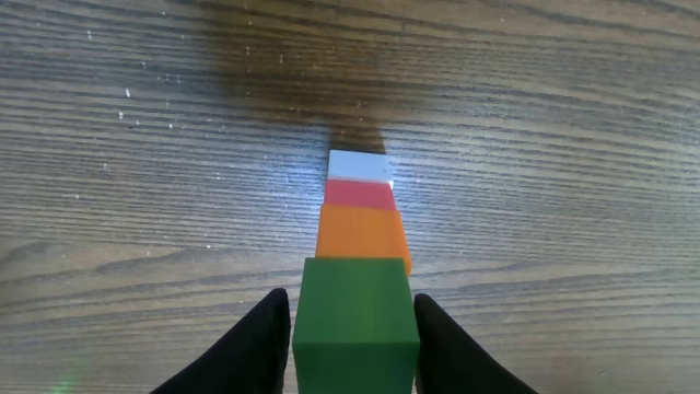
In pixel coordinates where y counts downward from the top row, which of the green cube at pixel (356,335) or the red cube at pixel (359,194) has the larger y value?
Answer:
the green cube
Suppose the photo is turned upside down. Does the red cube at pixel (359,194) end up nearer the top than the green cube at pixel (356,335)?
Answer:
no
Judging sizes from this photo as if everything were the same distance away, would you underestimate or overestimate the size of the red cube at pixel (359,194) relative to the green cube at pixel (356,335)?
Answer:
underestimate
